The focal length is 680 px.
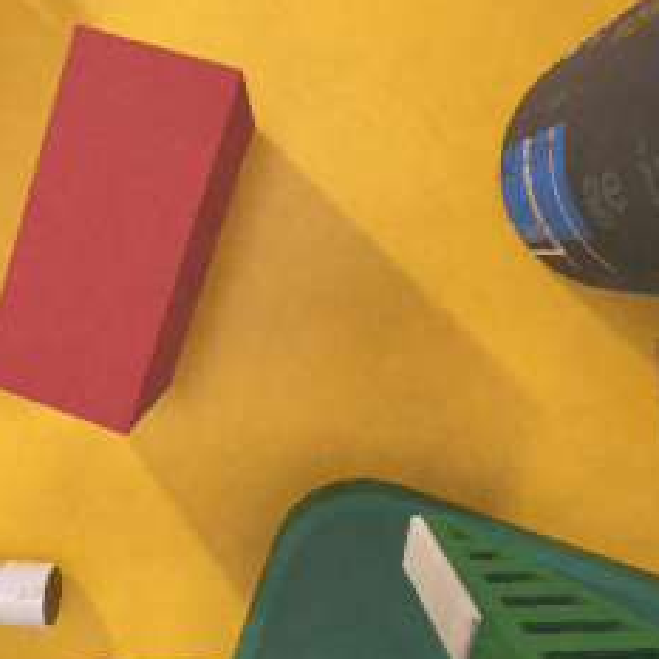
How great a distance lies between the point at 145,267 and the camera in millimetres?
155

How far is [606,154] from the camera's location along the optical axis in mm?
153

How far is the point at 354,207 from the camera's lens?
0.728 feet

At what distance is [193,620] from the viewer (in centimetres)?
23.2

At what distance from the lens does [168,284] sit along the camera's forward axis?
15.6 cm

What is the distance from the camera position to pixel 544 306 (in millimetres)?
229

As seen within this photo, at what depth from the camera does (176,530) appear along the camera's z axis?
9.00 inches
